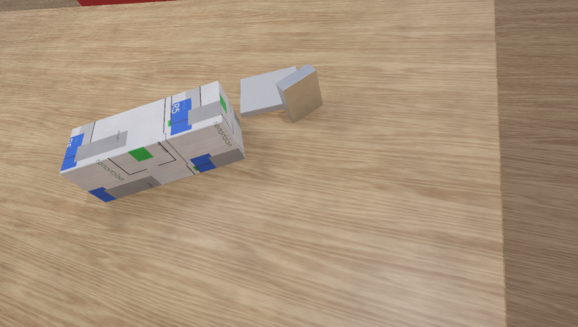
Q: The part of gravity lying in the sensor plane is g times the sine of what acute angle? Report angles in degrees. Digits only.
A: 36
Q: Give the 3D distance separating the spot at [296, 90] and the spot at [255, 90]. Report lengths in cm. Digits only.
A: 11.1
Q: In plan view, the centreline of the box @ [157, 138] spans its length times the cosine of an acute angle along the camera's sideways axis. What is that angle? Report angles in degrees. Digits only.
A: 12
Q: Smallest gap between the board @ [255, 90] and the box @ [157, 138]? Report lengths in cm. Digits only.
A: 0.6
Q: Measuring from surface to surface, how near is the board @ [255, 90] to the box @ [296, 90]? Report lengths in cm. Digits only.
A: 0.5
